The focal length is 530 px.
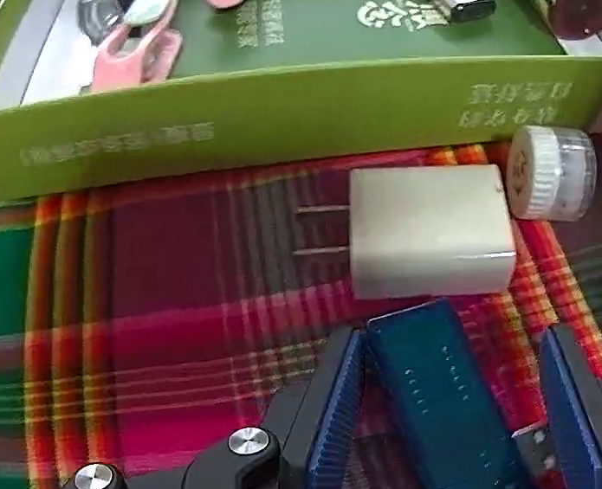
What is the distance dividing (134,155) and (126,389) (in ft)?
0.202

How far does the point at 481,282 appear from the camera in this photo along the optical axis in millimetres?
122

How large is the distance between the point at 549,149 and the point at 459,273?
0.137 ft

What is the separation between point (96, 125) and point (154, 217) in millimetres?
34

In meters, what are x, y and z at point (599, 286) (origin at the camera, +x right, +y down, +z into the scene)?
(0.081, 0.013, 0.130)

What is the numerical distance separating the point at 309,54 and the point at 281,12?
30 millimetres

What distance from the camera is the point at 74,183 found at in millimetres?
150

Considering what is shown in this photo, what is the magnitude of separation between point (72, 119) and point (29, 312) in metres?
0.056

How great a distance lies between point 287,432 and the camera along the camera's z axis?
88 millimetres

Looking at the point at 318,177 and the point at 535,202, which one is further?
the point at 318,177

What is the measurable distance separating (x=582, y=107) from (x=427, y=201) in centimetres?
6.6

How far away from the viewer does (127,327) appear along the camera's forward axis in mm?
138

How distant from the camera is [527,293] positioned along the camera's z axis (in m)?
0.132

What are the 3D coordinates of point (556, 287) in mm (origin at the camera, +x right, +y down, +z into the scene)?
(68, 13, 132)

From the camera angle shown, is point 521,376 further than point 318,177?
No

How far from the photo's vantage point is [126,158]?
5.68 inches

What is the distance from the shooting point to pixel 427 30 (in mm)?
185

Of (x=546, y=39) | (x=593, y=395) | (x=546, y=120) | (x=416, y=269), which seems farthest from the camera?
(x=546, y=39)

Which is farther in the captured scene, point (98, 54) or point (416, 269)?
point (98, 54)

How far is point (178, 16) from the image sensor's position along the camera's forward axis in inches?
7.65

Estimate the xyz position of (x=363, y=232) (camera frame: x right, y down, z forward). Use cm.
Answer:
(1.5, -0.3, 12.5)

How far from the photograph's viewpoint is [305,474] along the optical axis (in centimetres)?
7.8

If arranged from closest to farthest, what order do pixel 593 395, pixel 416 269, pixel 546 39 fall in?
pixel 593 395
pixel 416 269
pixel 546 39
